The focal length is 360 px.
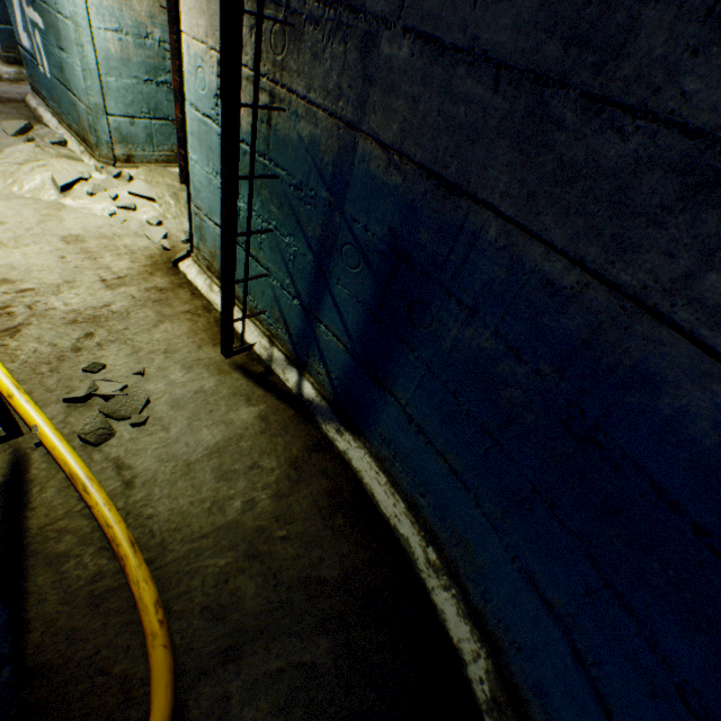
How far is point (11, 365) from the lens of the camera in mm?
2074

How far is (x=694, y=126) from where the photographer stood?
766mm

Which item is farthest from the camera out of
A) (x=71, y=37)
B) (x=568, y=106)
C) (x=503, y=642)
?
(x=71, y=37)

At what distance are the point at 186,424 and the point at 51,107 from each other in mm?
4880

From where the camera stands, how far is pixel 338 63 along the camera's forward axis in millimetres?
1421

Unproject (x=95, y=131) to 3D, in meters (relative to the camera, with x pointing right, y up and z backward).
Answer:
(-2.63, 2.27, -3.57)

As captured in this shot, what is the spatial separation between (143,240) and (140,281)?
64 centimetres

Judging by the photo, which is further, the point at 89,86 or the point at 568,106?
the point at 89,86

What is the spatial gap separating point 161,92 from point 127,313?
2.64 meters

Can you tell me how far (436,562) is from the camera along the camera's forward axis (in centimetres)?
179

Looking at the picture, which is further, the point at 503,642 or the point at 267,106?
the point at 267,106

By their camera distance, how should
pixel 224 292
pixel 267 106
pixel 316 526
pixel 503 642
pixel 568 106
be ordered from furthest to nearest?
pixel 224 292
pixel 316 526
pixel 267 106
pixel 503 642
pixel 568 106

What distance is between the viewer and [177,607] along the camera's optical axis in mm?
1503

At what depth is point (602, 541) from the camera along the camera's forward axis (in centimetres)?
108

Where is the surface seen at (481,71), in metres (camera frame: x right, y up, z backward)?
(0.36, 0.86, -1.07)

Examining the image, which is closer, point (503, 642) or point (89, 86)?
point (503, 642)

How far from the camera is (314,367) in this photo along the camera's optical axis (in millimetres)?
2311

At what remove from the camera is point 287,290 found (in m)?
2.22

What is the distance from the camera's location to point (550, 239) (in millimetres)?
1051

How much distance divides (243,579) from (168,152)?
4420mm

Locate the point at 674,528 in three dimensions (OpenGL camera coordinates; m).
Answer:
(0.80, -0.43, -0.92)

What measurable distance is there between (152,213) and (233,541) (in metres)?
3.27

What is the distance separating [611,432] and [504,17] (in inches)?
46.7
